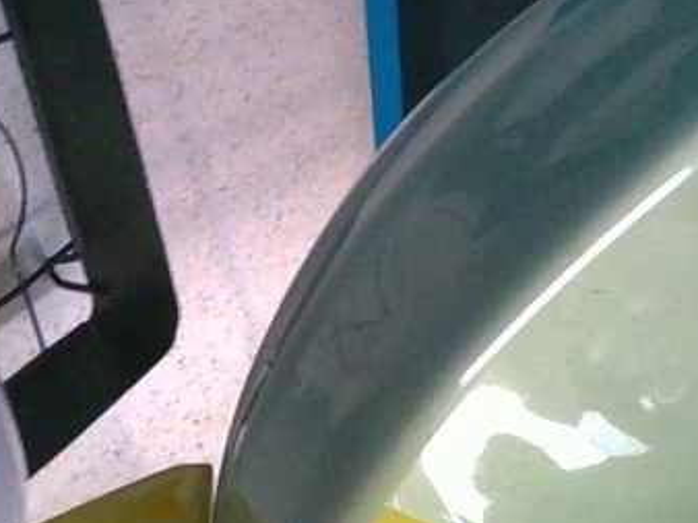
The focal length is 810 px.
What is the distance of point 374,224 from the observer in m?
0.068

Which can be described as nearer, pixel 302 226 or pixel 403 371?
pixel 403 371

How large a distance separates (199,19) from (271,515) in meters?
0.381

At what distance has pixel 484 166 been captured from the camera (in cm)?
6.1

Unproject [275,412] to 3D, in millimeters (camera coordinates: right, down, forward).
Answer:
(-6, 12, 67)

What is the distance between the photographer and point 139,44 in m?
0.372

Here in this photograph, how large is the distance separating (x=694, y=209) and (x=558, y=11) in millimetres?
64

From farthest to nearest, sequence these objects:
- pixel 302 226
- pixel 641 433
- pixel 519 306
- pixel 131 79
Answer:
pixel 302 226, pixel 131 79, pixel 641 433, pixel 519 306

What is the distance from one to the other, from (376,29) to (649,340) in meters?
0.492

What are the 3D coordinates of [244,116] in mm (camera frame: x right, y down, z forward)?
(-60, -83, 453)

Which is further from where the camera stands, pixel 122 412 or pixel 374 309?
pixel 122 412

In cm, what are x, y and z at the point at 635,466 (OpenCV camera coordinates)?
(4.8, 3.4, 14.5)

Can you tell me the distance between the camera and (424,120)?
0.074m

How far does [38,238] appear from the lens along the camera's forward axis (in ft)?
1.096

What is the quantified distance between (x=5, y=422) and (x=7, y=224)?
0.190 meters

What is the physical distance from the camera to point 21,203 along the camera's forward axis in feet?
0.993

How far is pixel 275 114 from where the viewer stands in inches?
18.91

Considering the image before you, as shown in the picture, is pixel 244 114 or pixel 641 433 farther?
pixel 244 114

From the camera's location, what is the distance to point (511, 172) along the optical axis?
0.059m

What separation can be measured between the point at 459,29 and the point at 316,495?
22.80 inches

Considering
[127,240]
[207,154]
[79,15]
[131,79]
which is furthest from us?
[207,154]

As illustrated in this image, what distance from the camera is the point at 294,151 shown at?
0.503 m
